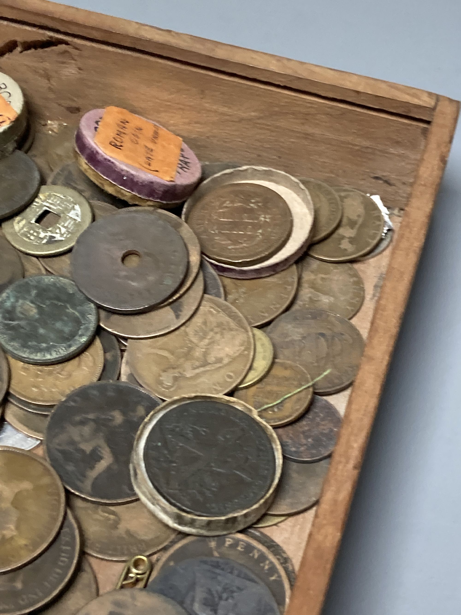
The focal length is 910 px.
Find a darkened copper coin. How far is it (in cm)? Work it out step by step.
Pixel: (98, 440)
Opposite edges: (84, 496), (111, 382)
Size in the image = sqrt((111 - 84)^2 + (496 - 382)^2) = 117 px
Real size ≈ 2.7 cm
Distance = focal length * real size / size in the image = 910 * 2.7 / 117 = 21.0 cm
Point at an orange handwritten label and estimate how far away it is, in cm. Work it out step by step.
Pixel: (139, 143)
Opposite edges: (100, 121), (177, 164)
Size in the image = sqrt((177 - 100)^2 + (164 - 121)^2) = 88 px
Real size ≈ 2.3 cm
Distance = focal length * real size / size in the image = 910 * 2.3 / 88 = 23.8 cm
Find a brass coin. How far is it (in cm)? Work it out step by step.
Pixel: (195, 353)
Opposite edges: (135, 377), (251, 333)
Size in the image = sqrt((251 - 135)^2 + (377 - 333)^2) = 124 px
Real size ≈ 3.0 cm
Distance = focal length * real size / size in the image = 910 * 3.0 / 124 = 22.0 cm
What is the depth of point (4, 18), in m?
0.24
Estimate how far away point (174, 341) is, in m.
0.22
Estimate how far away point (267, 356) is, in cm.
22.2
